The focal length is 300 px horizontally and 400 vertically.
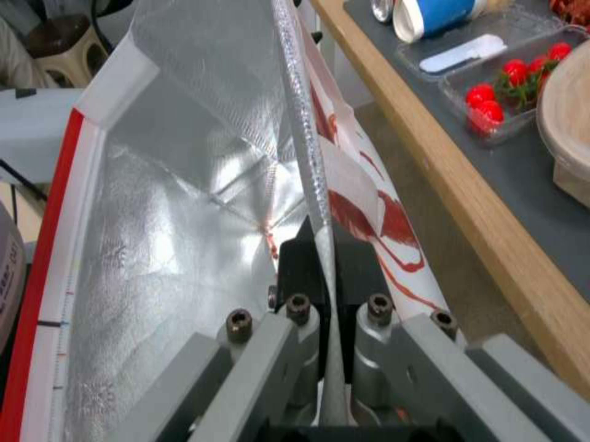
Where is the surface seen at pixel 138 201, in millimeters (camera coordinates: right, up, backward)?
(-145, 15, -277)

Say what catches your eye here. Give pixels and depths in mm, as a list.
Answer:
- bag (171, 185): 296 mm
- table (492, 245): 271 mm

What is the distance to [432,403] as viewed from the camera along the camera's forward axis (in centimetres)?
7.1

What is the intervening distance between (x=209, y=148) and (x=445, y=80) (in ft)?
1.03

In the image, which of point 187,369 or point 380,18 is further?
point 380,18

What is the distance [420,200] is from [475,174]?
977 mm

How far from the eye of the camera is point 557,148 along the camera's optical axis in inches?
9.38

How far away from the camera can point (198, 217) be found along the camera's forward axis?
0.981 ft

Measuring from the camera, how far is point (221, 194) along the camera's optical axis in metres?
0.31

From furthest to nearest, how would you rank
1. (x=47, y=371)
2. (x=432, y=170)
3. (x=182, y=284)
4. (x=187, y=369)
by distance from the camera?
1. (x=432, y=170)
2. (x=182, y=284)
3. (x=47, y=371)
4. (x=187, y=369)

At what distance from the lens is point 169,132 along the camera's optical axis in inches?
10.85

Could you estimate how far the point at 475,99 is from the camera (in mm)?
344

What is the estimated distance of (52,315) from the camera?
20.9 centimetres

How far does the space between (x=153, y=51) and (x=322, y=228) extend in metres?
0.20

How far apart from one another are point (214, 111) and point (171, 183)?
0.249 feet

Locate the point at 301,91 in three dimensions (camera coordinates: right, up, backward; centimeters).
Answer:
(0.3, 4.2, -12.5)

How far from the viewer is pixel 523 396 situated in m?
0.07

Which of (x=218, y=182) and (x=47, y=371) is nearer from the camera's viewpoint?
(x=47, y=371)
